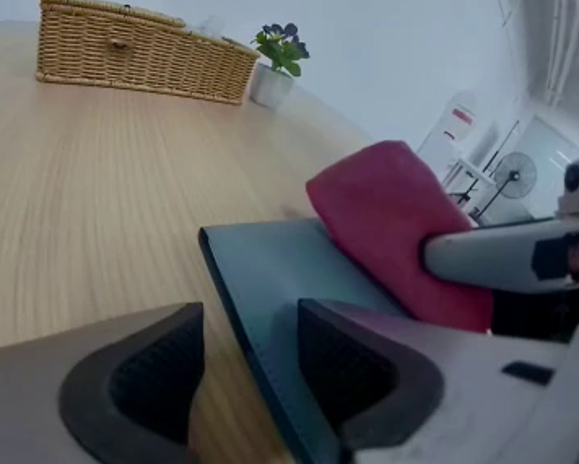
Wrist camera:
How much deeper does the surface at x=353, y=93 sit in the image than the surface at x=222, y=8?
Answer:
0.567 m.
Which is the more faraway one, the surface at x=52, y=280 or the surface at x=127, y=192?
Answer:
The surface at x=127, y=192.
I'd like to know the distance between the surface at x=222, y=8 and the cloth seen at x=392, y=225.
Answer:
0.867 m.
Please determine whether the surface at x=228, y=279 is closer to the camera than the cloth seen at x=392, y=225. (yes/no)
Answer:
Yes.
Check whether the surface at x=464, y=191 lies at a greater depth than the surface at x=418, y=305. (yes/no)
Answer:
Yes.
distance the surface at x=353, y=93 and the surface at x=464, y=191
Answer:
2.186 m.
